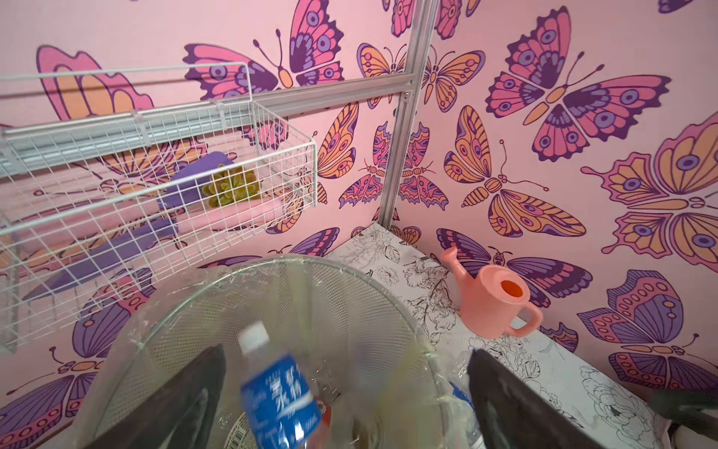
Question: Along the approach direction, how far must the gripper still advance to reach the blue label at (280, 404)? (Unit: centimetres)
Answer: About 7.8 cm.

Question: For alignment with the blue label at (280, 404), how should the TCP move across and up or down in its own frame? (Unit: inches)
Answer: 2.5 in left / 6.6 in down.

